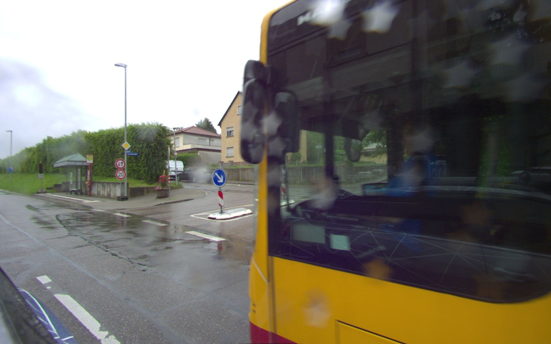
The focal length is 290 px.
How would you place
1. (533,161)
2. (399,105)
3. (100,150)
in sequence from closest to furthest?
(533,161)
(399,105)
(100,150)

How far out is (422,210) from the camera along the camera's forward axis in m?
8.91

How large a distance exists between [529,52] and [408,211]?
8.72m

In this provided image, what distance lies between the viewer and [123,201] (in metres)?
17.1

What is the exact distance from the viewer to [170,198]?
620 inches

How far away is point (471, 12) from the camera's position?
3.75 ft

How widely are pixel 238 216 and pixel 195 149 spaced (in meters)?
35.6

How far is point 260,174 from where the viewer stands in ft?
81.2

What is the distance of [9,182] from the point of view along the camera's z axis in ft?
151

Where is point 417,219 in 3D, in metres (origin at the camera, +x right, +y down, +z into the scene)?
(4.03, 1.30, 7.89)

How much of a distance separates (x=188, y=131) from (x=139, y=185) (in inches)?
1245

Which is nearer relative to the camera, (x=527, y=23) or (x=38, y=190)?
(x=527, y=23)

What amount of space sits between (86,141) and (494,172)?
105 ft

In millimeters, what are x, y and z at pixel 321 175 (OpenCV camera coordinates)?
(3874, 363, 21947)

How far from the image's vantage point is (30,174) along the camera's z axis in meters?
45.6

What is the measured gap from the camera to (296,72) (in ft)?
5.82

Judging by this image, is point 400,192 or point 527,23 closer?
point 527,23

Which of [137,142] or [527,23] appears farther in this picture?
[137,142]

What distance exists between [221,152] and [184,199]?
25.9 meters

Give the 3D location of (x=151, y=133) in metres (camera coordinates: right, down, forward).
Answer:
(-8.10, -2.49, 19.29)

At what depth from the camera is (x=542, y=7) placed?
1.06 meters

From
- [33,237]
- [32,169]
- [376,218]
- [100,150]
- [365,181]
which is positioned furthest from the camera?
[32,169]

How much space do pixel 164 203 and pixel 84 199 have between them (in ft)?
26.8
